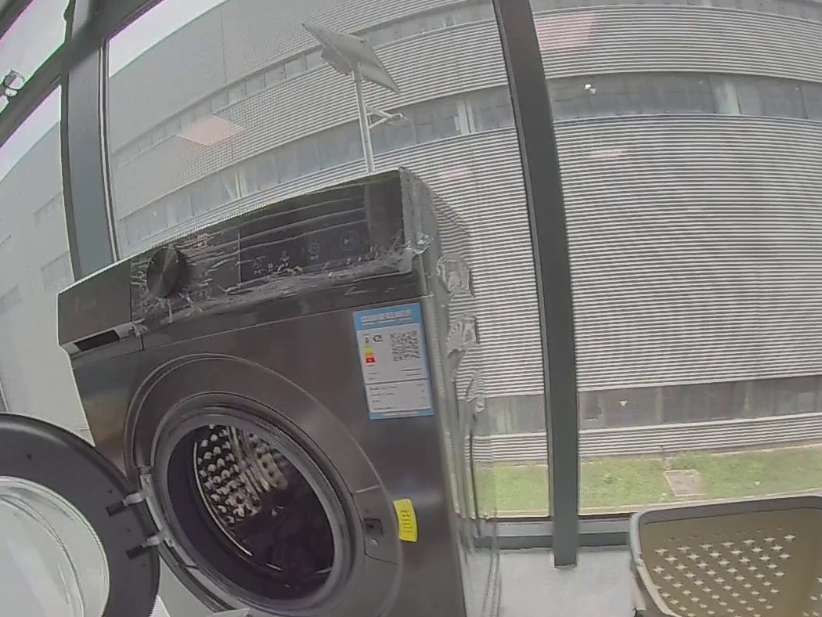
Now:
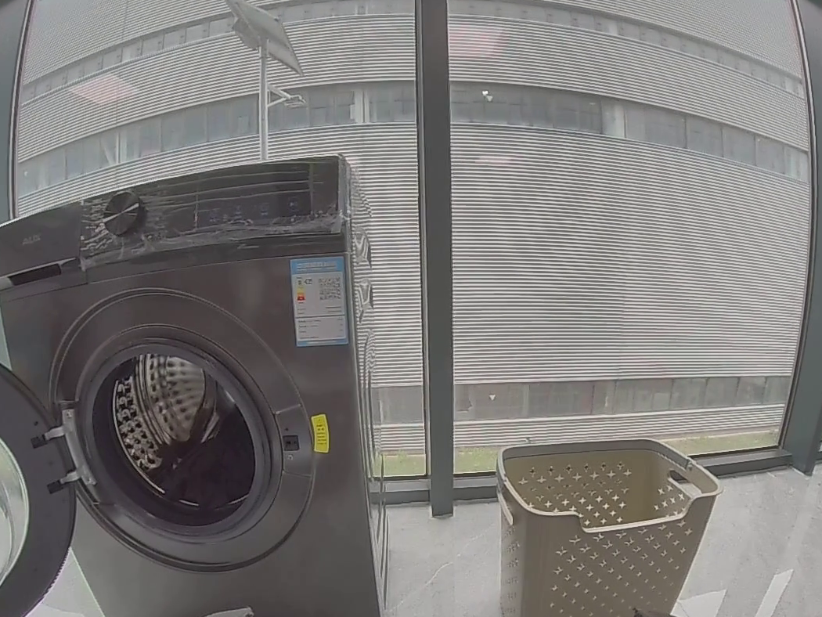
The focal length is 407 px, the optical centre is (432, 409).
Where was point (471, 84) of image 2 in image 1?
[572, 78]
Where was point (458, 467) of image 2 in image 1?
[585, 505]
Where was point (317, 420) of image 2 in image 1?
[400, 505]
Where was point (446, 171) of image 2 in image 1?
[554, 171]
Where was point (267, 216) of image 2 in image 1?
[318, 261]
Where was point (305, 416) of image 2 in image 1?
[387, 498]
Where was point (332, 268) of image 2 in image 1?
[405, 319]
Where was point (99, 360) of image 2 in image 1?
[166, 428]
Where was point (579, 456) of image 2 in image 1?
[730, 517]
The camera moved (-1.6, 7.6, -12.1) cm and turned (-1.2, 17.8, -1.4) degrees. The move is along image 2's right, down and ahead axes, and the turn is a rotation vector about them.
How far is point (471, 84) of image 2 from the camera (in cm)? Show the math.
Match in image 1: (572, 78)
Lens distortion: too large to triangulate
Estimated depth ~ 89.6 cm
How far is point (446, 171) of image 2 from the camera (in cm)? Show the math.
Match in image 1: (554, 171)
Lens distortion: too large to triangulate
Estimated depth ~ 89.0 cm
